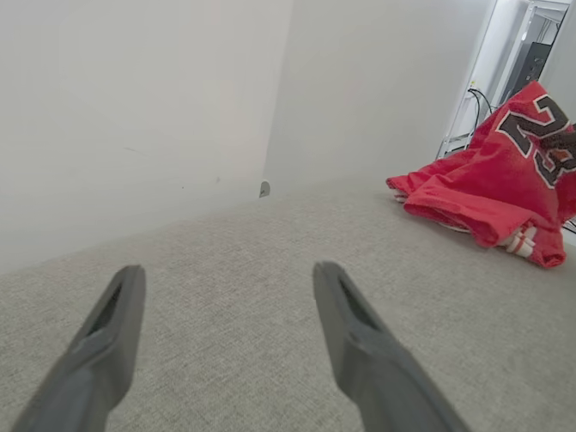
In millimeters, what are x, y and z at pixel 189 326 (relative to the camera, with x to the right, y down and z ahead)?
(-57, 64, 240)

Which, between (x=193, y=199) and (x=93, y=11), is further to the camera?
(x=193, y=199)

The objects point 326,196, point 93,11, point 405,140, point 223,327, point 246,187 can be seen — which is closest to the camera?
point 223,327

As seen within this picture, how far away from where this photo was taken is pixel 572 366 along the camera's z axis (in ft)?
0.946

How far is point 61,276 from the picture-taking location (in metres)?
0.265

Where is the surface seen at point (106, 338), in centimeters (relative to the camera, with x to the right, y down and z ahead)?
(-3.5, 2.4, 7.8)

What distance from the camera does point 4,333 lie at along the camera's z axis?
210mm

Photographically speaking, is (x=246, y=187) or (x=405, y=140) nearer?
(x=246, y=187)

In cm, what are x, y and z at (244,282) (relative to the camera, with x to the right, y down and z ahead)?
(-3.0, 4.6, 28.9)

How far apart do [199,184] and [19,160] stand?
24.6 cm

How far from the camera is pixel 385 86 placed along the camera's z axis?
91.1cm

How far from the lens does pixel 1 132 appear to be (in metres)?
0.354

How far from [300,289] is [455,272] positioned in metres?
0.146

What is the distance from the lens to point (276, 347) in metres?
0.239

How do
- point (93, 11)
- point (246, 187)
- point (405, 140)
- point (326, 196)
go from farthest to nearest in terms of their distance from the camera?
point (405, 140) → point (246, 187) → point (326, 196) → point (93, 11)

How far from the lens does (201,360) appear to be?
0.715 ft

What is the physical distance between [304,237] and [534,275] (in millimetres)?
205

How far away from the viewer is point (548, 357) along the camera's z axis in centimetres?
29.1

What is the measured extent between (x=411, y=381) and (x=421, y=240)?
0.352m

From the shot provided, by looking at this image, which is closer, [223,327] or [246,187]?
[223,327]

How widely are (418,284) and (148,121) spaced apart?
0.332 metres

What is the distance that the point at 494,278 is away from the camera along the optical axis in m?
0.372

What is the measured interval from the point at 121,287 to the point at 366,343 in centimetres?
5.3
